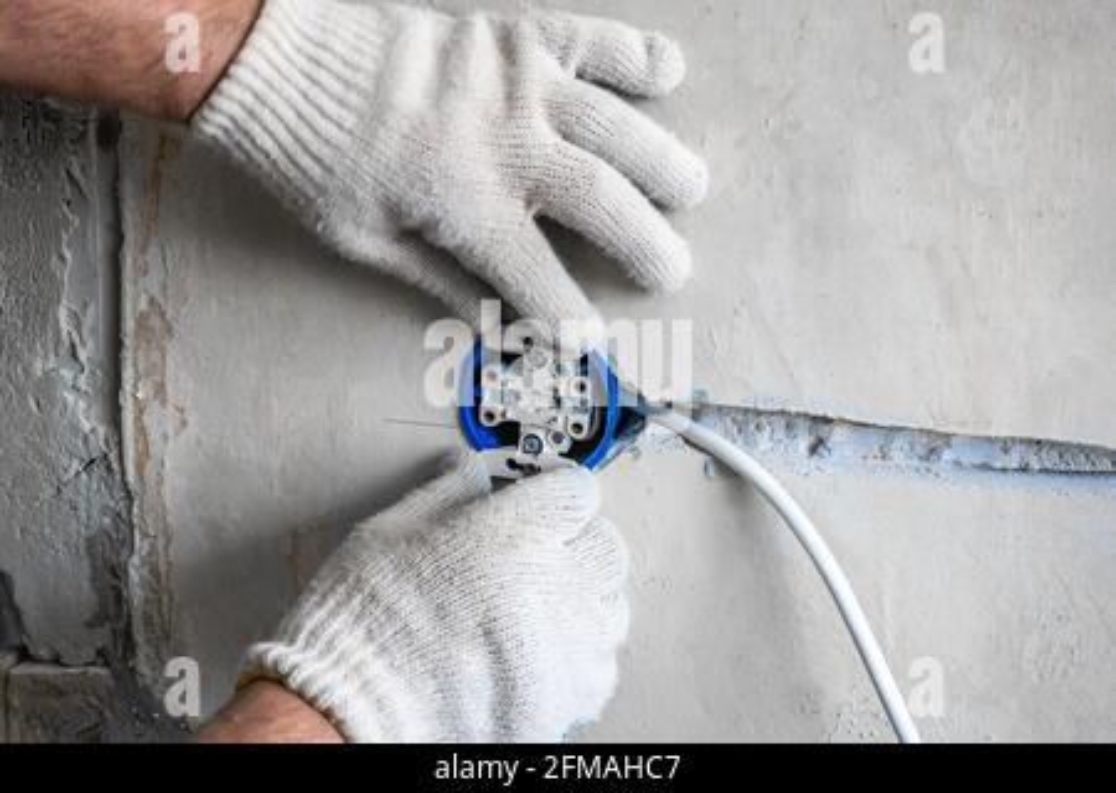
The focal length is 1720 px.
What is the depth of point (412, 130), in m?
0.691
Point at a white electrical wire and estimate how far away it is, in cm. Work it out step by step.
Location: (817, 556)
Opposite edges: (658, 410), (918, 742)
Apparent size = √((918 - 658)² + (742 - 410)²) = 422 px
Real size ≈ 17.5 cm
Distance = focal length × real size / apparent size = 1720 × 17.5 / 422 = 71.3 cm
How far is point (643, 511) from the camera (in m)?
0.757
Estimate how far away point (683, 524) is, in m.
0.753
